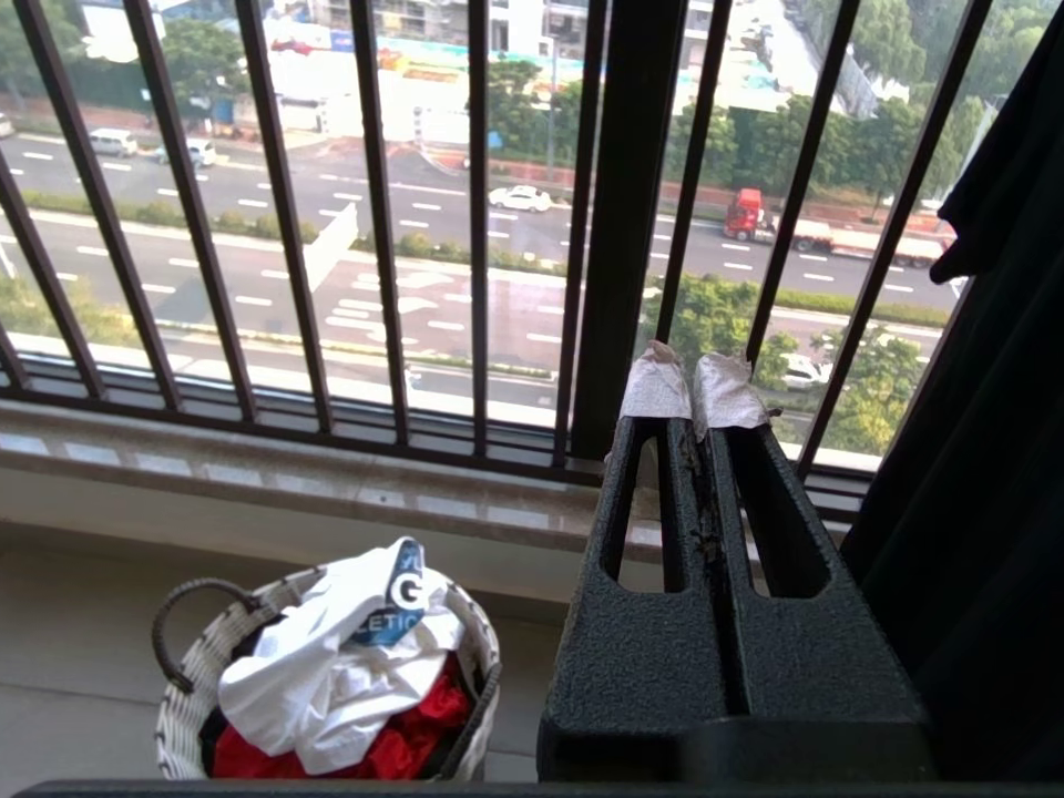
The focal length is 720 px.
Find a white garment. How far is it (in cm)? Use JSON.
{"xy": [310, 694], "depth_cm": 75.5}
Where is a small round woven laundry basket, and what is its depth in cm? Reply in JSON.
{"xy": [193, 677], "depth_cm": 86.7}
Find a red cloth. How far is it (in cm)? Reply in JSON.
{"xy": [415, 729], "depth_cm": 81.2}
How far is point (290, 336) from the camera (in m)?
1.14
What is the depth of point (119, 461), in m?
1.14
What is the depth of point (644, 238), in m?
0.94
